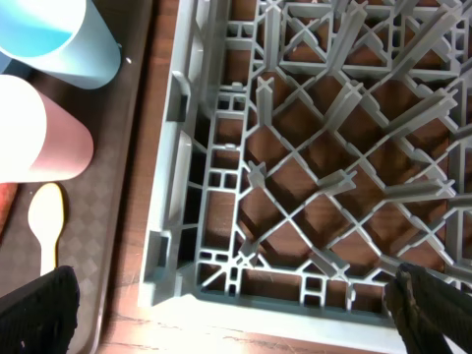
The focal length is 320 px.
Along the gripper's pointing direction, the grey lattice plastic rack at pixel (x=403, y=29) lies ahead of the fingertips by 0.22 m.
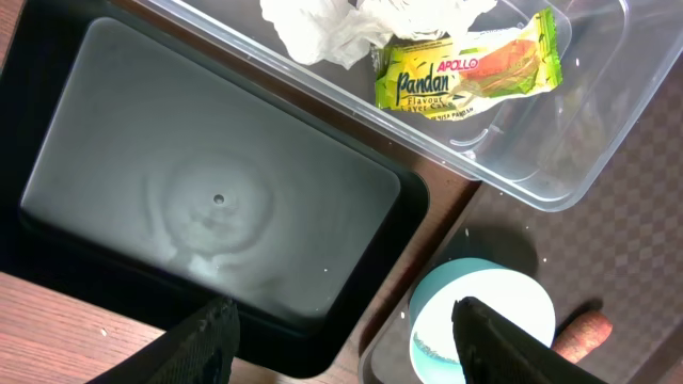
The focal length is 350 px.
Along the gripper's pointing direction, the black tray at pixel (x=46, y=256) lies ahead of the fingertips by 0.13 m.
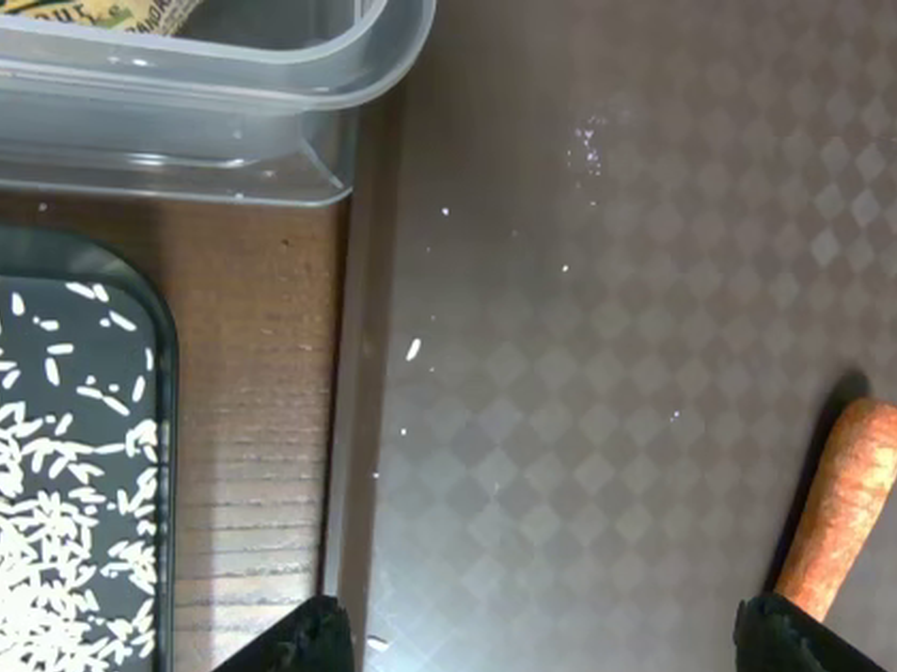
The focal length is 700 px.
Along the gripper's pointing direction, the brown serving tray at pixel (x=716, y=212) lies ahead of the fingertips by 0.18 m.
